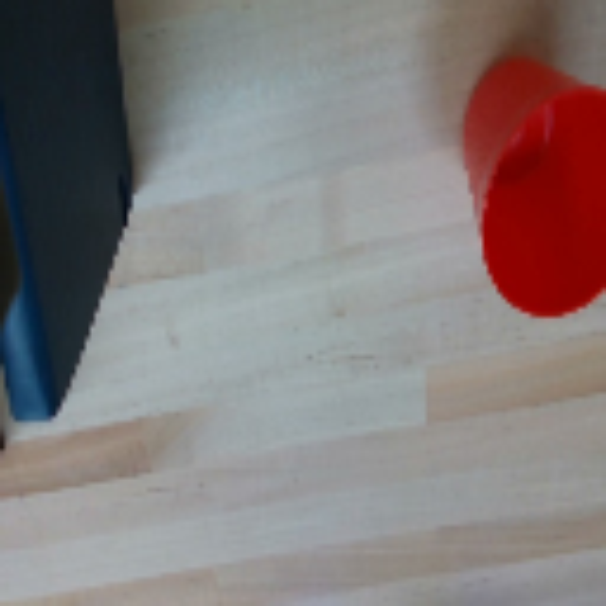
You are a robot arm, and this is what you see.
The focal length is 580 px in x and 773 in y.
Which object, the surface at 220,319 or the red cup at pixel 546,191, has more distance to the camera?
the surface at 220,319
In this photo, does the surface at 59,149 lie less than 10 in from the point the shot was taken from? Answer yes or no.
yes
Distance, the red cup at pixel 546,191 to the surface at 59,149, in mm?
248 mm
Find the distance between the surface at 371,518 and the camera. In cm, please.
43.6 cm
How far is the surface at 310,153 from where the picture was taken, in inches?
13.4 in
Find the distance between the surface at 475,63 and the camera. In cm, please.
32.4 cm
